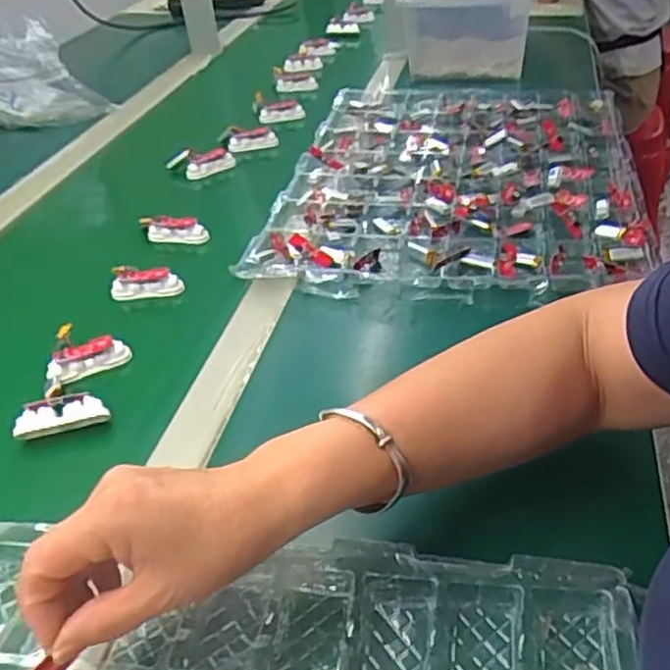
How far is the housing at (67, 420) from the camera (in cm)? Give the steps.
Endpoints: (12, 432), (109, 410)
Actual span: about 7.1 cm
Span in the image = sqrt((109 - 12)^2 + (432 - 410)^2) = 99 px
Focal length: about 690 px
Depth = focal length * actual span / span in the image = 690 * 7.1 / 99 = 49.5 cm
